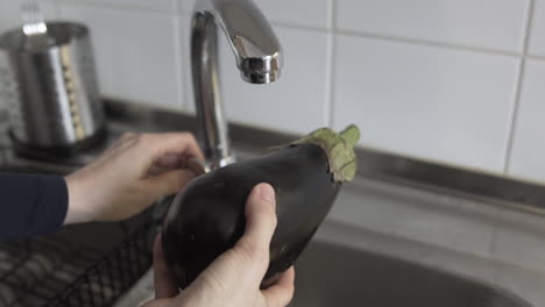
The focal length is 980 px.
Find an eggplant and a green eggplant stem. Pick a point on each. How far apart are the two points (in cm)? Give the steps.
Eggplant: pixel (232, 187), depth ≈ 86.4 cm
Green eggplant stem: pixel (337, 150), depth ≈ 93.0 cm
Difference in the image plane ≈ 10.2 cm
Depth difference = 93.0 − 86.4 = 6.6 cm
Total distance = √(difference in the image plane² + depth difference²) = √(10.2² + 6.6²) = 12.1 cm
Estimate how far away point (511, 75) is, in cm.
103.4
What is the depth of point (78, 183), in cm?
103.0
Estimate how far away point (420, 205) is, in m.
1.122
